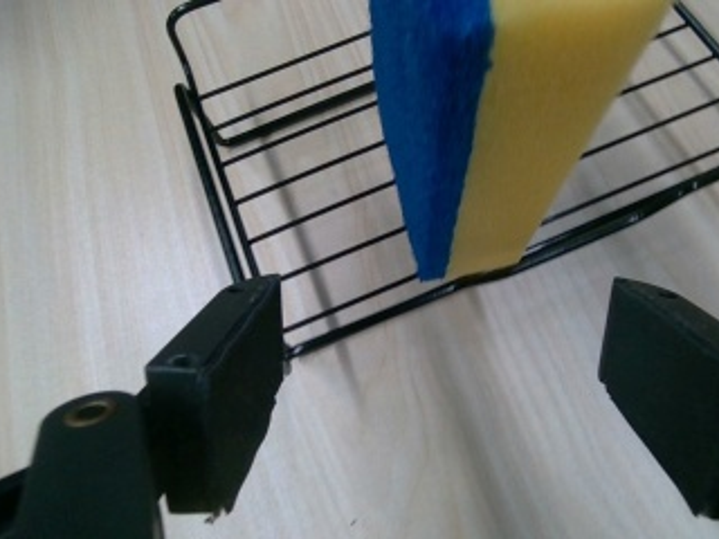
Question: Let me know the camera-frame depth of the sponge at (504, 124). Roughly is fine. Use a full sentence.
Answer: In this image, the depth of the sponge at (504, 124) is roughly 8 centimeters.

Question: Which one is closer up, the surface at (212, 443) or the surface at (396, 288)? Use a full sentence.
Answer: Between the surface at (396, 288) and the surface at (212, 443), the nearer to the camera turns out to be the surface at (212, 443).

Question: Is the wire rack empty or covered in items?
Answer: Apart from the sponge over it, the visible part of the wire rack is empty.

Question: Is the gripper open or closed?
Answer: The gripper is open, with a wide gap between its jaws.

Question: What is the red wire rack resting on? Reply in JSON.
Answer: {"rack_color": "black", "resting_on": "light wood-grain surface", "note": "The wire rack is black, not red."}

